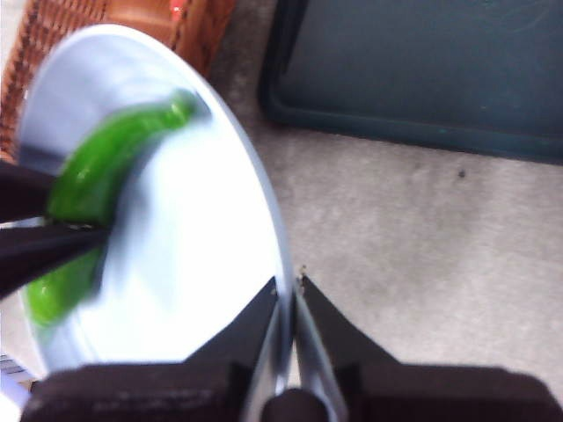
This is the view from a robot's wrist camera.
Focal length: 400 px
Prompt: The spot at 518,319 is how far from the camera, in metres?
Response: 0.199 m

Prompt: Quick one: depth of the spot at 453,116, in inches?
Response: 8.6 in

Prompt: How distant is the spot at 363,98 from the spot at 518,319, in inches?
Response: 5.8 in

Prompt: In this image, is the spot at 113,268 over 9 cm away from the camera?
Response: yep

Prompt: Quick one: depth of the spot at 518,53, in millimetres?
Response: 208 mm

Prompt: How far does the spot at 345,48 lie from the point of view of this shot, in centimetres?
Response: 25.4 cm

